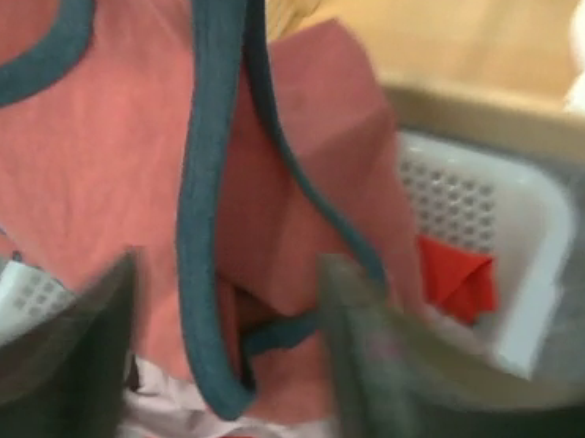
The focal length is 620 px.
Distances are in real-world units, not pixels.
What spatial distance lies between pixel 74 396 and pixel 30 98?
167 millimetres

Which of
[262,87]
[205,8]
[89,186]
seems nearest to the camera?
[205,8]

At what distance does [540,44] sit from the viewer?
51.5 centimetres

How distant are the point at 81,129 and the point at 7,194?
0.053m

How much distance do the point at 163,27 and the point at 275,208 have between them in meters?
0.083

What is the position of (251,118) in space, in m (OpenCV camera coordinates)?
(-0.015, -0.035, 0.215)

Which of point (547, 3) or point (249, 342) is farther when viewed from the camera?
point (547, 3)

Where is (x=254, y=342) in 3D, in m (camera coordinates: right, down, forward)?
(-0.016, 0.051, 0.260)

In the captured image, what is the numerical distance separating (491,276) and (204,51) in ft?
0.961

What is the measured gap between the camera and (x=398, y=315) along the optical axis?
105 millimetres

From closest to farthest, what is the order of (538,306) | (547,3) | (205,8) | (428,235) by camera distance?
(205,8), (538,306), (428,235), (547,3)

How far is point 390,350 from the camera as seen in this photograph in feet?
0.297

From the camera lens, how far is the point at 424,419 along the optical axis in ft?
0.237

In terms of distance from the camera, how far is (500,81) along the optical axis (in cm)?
51.0

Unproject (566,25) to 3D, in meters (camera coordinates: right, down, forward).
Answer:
(0.224, -0.159, 0.514)

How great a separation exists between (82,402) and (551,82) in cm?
48.3

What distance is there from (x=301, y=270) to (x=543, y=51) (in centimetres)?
36.1

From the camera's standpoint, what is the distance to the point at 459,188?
387 mm

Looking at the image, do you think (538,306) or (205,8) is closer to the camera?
(205,8)

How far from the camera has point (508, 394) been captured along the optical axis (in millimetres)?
70

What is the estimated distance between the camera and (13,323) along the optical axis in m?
0.453

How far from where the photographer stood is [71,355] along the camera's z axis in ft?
0.287

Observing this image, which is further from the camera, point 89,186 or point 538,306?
point 538,306
